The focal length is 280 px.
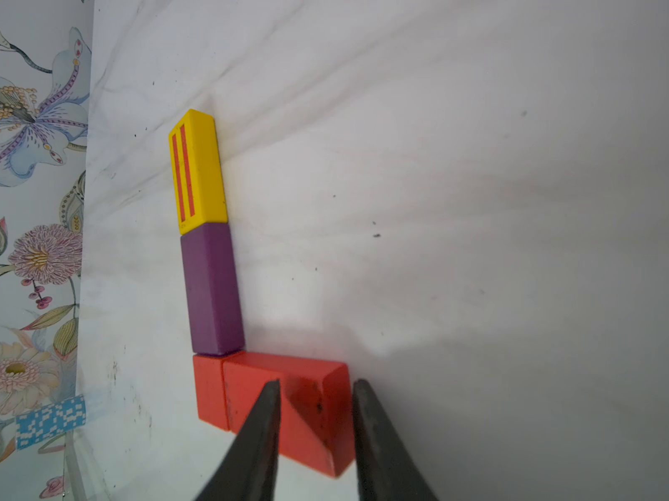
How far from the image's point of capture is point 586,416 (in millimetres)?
66

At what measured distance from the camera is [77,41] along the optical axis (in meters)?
0.325

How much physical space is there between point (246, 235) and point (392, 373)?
86mm

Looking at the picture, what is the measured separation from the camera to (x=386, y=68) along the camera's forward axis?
0.087 m

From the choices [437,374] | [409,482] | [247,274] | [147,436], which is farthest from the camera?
[147,436]

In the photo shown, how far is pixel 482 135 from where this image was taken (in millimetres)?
73

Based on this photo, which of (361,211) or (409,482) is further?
(361,211)

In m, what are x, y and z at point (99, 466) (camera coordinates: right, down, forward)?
(-0.291, 0.248, 0.333)

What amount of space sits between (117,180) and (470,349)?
0.313 metres

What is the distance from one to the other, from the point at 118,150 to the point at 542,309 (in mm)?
329

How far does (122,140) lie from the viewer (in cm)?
24.1

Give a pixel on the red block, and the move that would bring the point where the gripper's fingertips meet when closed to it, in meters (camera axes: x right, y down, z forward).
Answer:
(309,403), offset (-0.002, -0.001, -0.004)

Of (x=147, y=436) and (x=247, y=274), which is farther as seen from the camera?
(x=147, y=436)

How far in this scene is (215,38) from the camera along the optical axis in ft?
0.471

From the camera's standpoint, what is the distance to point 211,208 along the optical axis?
0.134 metres

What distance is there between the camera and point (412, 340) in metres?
0.088

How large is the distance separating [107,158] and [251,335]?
271mm

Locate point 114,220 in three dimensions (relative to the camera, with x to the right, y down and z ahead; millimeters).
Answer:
(-221, -28, 264)
